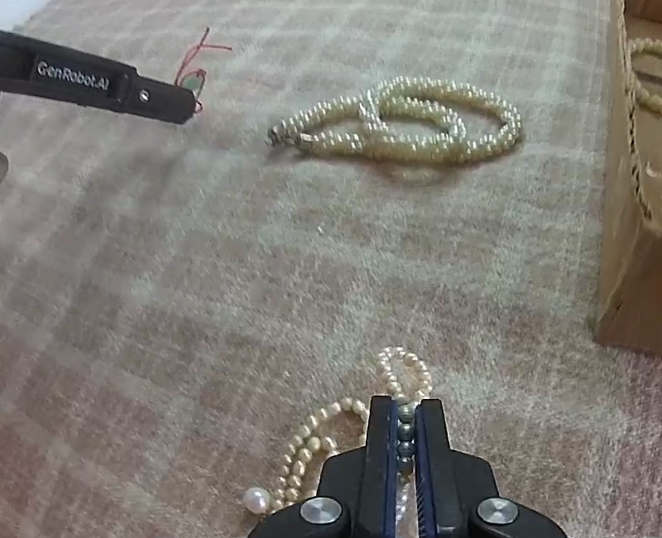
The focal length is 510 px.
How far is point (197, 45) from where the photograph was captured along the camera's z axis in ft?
1.08

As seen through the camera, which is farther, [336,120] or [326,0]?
[326,0]

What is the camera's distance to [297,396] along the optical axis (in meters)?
0.17

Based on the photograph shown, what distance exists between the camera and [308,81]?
27.4 cm

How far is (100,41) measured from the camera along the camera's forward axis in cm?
37.6

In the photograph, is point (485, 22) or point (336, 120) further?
point (485, 22)

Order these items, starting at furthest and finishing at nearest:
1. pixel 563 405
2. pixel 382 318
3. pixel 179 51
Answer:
1. pixel 179 51
2. pixel 382 318
3. pixel 563 405

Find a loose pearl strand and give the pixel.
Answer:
(325, 438)

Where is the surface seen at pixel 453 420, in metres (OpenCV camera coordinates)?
(0.039, 0.049, 0.157)

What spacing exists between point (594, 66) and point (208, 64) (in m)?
0.24

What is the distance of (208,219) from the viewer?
227 mm

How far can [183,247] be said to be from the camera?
0.22 meters

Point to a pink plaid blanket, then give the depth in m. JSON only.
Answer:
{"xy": [143, 281], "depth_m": 0.215}

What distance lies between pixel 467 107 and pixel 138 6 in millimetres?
341

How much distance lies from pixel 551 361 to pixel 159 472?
5.65 inches

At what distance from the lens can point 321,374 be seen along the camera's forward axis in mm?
175

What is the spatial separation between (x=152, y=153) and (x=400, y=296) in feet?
0.55

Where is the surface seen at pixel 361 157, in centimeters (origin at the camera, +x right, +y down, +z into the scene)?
(1.3, -5.1, 23.1)

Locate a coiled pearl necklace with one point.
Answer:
(408, 124)

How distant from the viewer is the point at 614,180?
159 millimetres
